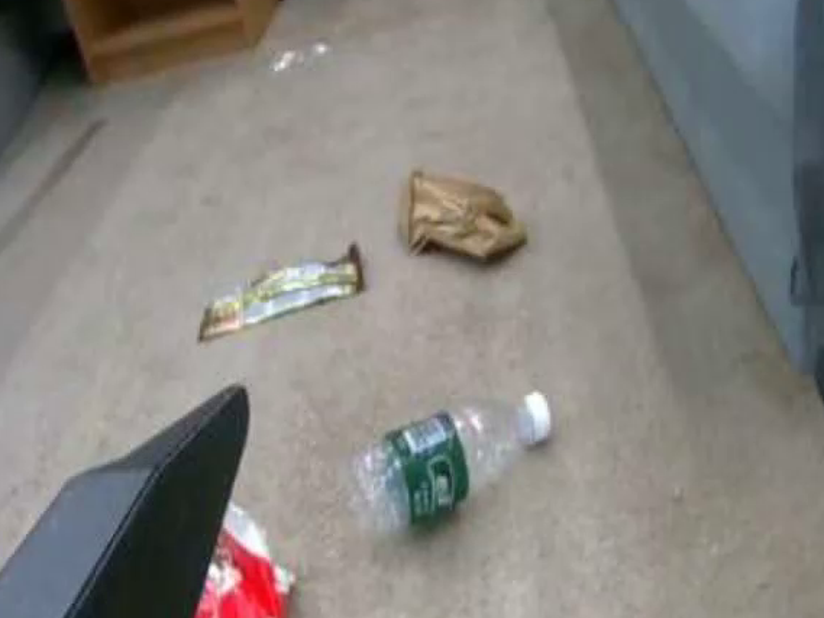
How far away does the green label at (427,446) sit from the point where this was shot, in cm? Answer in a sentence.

From where the picture was taken, the green label at (427,446) is about 56 centimetres away.

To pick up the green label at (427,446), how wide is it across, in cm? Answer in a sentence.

To fit around the green label at (427,446), the fingers should spread 5 centimetres.

